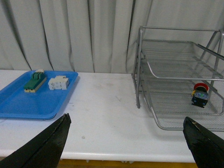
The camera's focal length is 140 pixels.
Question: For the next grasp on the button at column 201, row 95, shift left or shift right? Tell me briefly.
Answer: Going by the photo, right.

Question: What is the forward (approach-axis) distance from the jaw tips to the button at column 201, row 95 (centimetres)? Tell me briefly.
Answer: About 24 cm, forward only.

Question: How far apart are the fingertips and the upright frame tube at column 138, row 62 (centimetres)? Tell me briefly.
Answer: 43 cm in a straight line.

